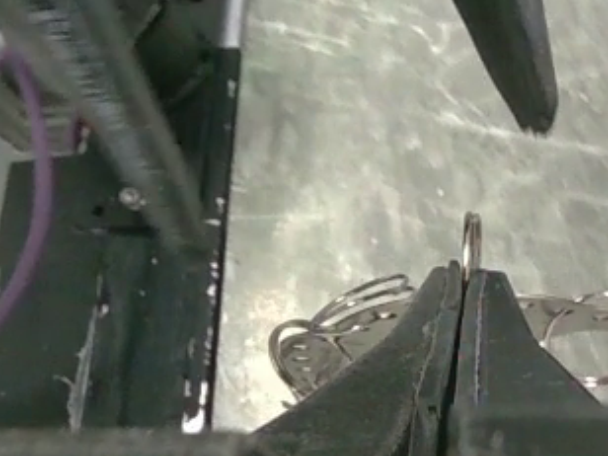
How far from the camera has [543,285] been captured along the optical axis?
0.430 meters

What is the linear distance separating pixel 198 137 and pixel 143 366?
131mm

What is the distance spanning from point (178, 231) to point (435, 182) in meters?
0.339

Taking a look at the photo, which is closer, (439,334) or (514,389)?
(514,389)

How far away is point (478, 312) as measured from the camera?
117 mm

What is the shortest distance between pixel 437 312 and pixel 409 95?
389 mm

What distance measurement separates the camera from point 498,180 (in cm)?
46.0

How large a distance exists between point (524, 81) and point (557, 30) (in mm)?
369

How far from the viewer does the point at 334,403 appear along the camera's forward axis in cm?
9.0

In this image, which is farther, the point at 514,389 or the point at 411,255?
the point at 411,255

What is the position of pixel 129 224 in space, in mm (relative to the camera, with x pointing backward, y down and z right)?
(-499, -3, -91)

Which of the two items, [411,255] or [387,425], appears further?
[411,255]

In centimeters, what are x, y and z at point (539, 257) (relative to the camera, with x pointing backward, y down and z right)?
(-43.7, 1.6, 12.3)

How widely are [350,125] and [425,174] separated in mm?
56

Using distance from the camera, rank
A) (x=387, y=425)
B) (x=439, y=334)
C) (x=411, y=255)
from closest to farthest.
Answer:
1. (x=387, y=425)
2. (x=439, y=334)
3. (x=411, y=255)

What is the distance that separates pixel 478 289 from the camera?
0.130 metres

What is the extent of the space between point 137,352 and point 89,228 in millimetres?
77

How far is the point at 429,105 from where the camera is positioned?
489 millimetres

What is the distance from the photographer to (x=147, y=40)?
478mm

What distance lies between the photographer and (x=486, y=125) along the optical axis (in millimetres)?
475

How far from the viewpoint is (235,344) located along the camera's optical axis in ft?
1.521

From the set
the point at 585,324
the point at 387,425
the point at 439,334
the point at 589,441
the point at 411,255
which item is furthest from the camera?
the point at 411,255

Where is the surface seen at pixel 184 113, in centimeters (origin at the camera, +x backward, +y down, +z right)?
(-52.0, -6.7, -6.6)
